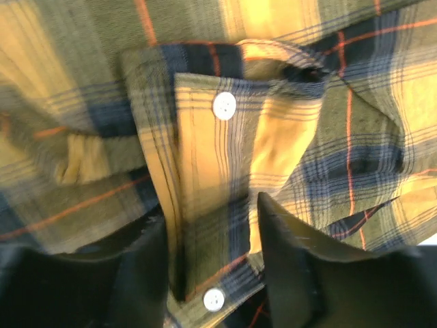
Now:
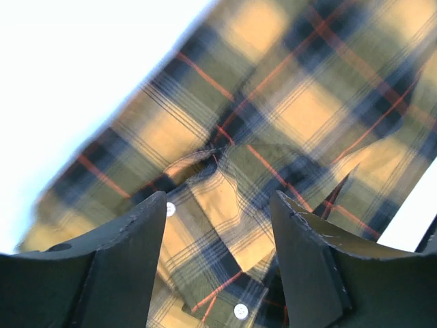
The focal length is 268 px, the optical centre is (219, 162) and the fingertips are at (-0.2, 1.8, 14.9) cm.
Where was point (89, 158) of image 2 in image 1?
out of view
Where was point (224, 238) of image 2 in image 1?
[251, 196]
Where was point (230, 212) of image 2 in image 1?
[286, 166]
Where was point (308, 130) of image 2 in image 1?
[416, 122]
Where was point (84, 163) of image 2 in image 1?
out of view
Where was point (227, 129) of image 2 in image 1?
[347, 50]
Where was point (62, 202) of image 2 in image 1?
out of view
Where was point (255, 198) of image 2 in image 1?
[312, 165]
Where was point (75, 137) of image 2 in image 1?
out of view
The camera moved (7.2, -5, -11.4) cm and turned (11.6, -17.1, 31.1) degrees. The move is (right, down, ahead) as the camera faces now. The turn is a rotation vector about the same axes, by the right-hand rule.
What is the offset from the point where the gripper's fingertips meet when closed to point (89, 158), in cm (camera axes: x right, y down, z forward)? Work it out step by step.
In image 1: out of view, so can't triangulate
Estimated depth: about 24.8 cm
Right of the camera: about -12.2 cm
Down from the camera: about -0.3 cm
From the fingertips = (right, down, depth) - fingertips = (-12.2, -0.3, 24.8) - (-0.2, 1.8, 14.9) = (-12.0, -2.1, 9.9) cm
Is that point where the fingertips would close? no
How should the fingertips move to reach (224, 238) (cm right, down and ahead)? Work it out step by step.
In image 1: (251, 196)
Lens distortion: small
With the camera's turn undone = (251, 196) rotated by (-11.6, 17.1, -31.1) degrees = (368, 209)
Disparity in x = 368 - 224 = 144 px
Pixels from centre = 368 - 219 = 149 px
Depth = (focal length * move right - pixels from centre * move ahead) / disparity = (268 * 7.2 - 149 * (-11.4)) / 144 = (1929.6 - (-1698.6)) / 144 = 3628.2 / 144 = 25.2 cm
Right of the camera = (x - centre x) * depth / focal length = (224 - 219) * 25.2 / 268 = 0.5 cm
Down from the camera = (y - centre y) * depth / focal length = (238 - 162) * 25.2 / 268 = 7.1 cm
From the fingertips = (right, down, depth) - fingertips = (0.5, 7.1, 25.2) - (-0.2, 1.8, 14.9) = (0.7, 5.3, 10.3) cm
Is that point where the fingertips would close? no
